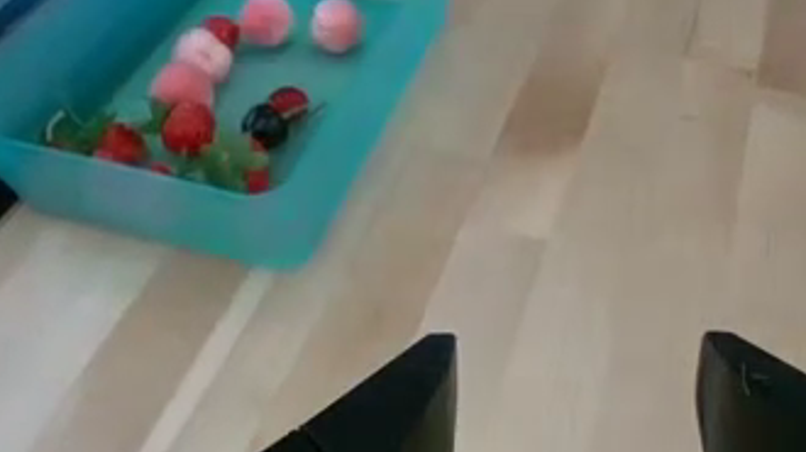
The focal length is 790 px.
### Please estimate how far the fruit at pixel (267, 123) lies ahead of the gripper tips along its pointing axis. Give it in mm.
347 mm

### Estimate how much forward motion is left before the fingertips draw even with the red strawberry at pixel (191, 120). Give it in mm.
332 mm

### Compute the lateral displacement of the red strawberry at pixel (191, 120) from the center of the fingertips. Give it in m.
Left 0.186 m

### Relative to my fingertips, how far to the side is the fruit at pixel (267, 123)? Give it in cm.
Left 14.9 cm

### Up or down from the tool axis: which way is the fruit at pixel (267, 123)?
Down

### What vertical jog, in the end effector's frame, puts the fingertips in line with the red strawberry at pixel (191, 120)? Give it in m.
Down 0.031 m

